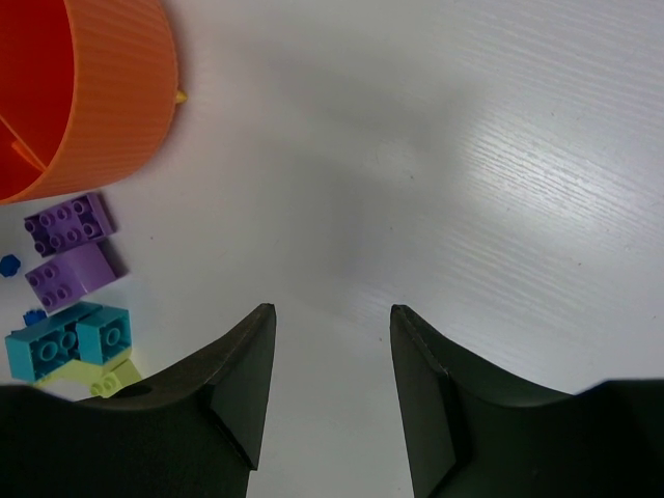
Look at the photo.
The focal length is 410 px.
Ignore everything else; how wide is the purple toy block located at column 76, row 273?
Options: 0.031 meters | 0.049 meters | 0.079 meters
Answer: 0.031 meters
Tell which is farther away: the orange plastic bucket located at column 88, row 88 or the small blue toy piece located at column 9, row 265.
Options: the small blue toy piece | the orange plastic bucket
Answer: the small blue toy piece
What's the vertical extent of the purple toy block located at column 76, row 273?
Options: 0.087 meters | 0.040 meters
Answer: 0.040 meters
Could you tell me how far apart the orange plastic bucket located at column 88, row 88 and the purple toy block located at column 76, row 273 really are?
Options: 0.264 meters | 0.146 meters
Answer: 0.146 meters
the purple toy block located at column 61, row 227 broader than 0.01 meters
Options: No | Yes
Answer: Yes
